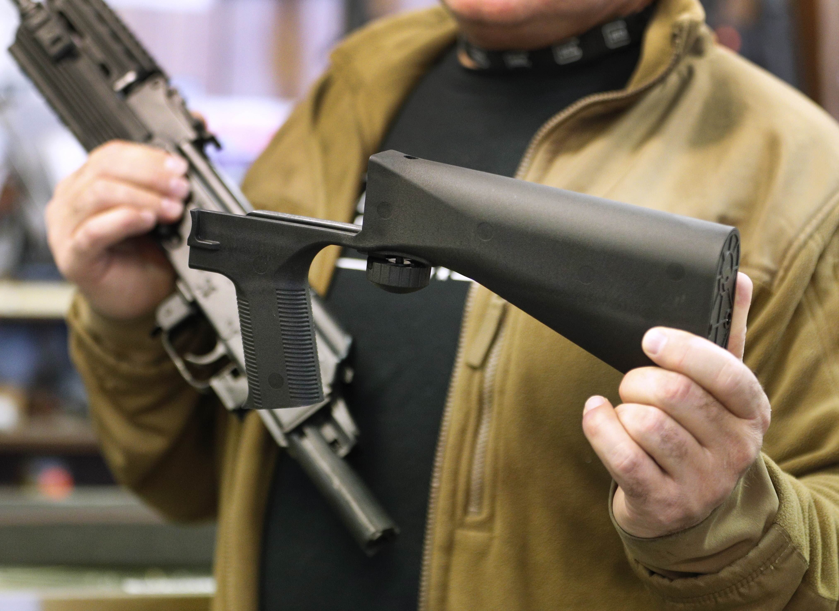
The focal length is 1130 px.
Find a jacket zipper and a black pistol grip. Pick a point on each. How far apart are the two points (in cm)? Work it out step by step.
Jacket zipper: pixel (501, 329), depth ~ 74.8 cm
Black pistol grip: pixel (265, 303), depth ~ 66.5 cm
Gap across the image ~ 14.6 cm
Depth gap = 74.8 - 66.5 = 8.3 cm
Straight-line distance = sqrt(gap across the image**2 + depth gap**2) = sqrt(14.6**2 + 8.3**2) = 16.8 cm
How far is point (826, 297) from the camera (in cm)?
70.0
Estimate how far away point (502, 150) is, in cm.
82.3
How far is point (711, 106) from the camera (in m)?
0.776
